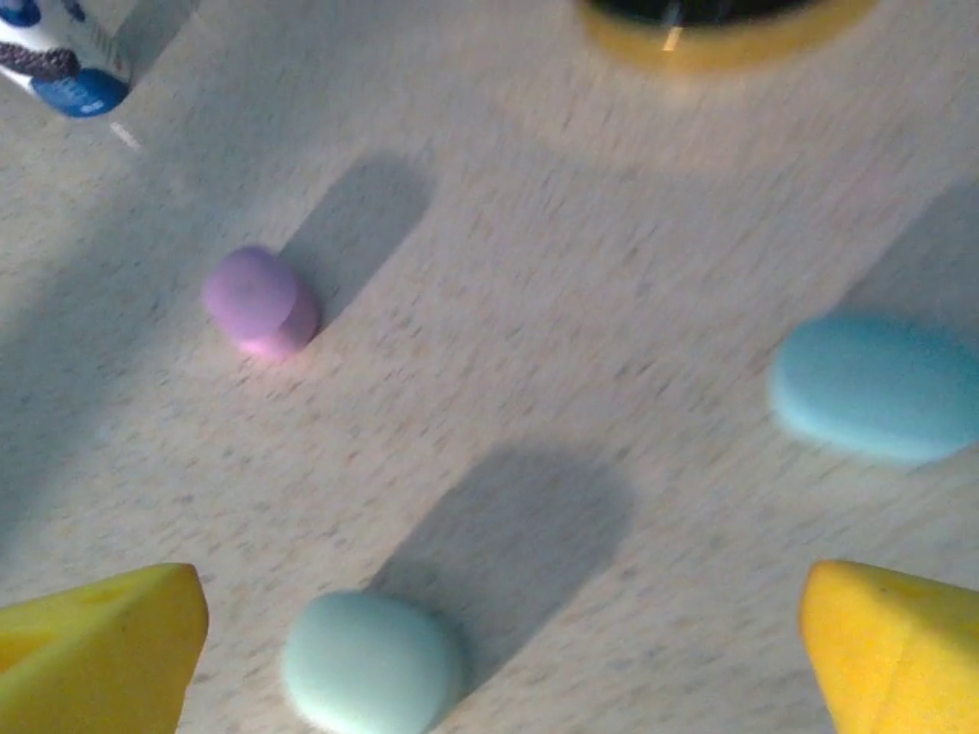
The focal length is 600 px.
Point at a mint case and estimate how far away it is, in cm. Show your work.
Pixel: (370, 662)
Edge pixels: (282, 661), (467, 661)
Size in the image = 467 - 282 = 185 px
Physical size ≈ 6.0 cm
Depth = focal length * physical size / size in the image = 600 * 6.0 / 185 = 19.5 cm
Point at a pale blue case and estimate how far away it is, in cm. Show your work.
Pixel: (880, 387)
Edge pixels: (869, 458), (882, 312)
Size in the image = sqrt((882 - 869)^2 + (458 - 312)^2) = 147 px
Physical size ≈ 4.6 cm
Depth = focal length * physical size / size in the image = 600 * 4.6 / 147 = 18.8 cm
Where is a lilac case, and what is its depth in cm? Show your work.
Pixel: (262, 300)
Edge pixels: (228, 338), (295, 271)
Size in the image = sqrt((295 - 228)^2 + (338 - 271)^2) = 95 px
Physical size ≈ 4.1 cm
Depth = focal length * physical size / size in the image = 600 * 4.1 / 95 = 25.9 cm
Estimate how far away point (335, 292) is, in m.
0.28
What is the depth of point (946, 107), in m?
0.23
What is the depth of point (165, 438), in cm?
28.0
